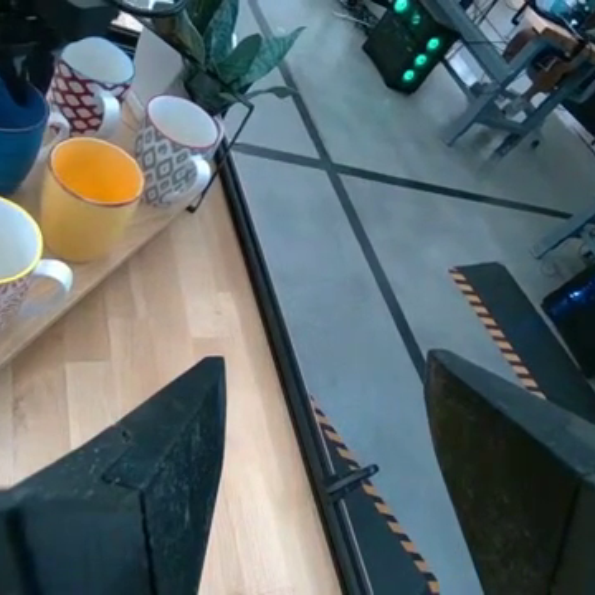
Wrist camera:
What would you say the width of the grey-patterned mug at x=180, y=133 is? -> 3.1 inches
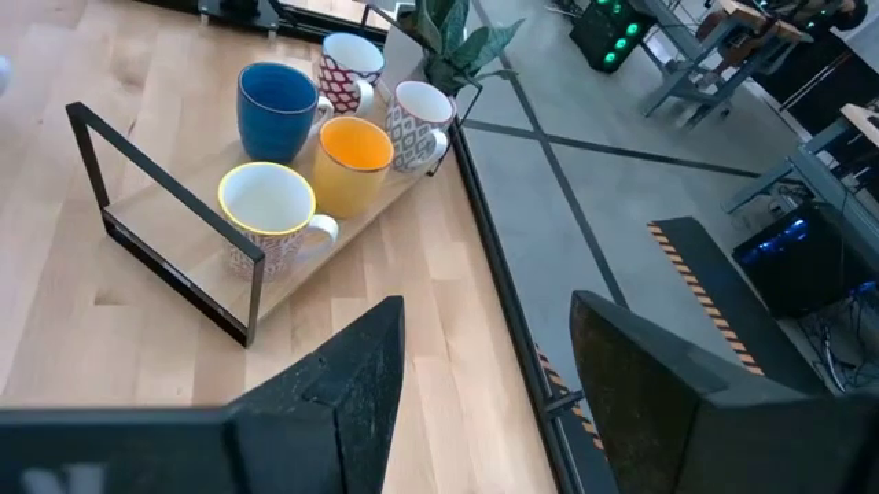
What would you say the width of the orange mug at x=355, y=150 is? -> 3.0 inches
